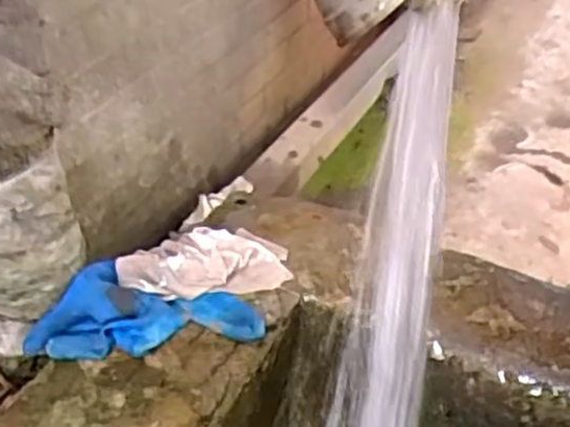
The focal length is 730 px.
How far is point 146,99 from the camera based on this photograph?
73.8 cm

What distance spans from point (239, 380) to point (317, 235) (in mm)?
163

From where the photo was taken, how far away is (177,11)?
72.8 cm

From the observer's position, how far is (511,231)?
3.724ft

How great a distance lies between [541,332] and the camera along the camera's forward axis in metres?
0.578

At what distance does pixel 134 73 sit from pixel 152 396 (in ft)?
1.096

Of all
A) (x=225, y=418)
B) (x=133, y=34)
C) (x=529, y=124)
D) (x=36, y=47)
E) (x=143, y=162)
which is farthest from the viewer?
(x=529, y=124)

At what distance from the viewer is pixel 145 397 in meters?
0.507

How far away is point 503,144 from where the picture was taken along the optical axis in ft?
4.073

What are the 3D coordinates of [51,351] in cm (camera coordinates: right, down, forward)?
(-16.8, 10.0, 52.9)

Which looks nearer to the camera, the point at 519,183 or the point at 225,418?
the point at 225,418

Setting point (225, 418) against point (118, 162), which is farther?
point (118, 162)

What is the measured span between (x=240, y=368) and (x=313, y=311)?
89 mm

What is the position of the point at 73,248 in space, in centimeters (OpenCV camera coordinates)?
(-15.5, 2.6, 53.6)

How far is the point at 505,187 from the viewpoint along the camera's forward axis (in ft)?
3.902

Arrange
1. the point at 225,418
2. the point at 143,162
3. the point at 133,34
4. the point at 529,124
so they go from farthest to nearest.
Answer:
the point at 529,124 → the point at 143,162 → the point at 133,34 → the point at 225,418

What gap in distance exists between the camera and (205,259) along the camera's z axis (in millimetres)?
586

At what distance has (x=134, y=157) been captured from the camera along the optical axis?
2.494 ft

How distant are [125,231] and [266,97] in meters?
0.275

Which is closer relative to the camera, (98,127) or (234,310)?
(234,310)

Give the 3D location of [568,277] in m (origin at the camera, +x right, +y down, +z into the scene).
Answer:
(0.432, 0.098, 1.095)

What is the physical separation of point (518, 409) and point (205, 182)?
1.574 ft

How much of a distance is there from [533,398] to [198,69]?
47.9 cm
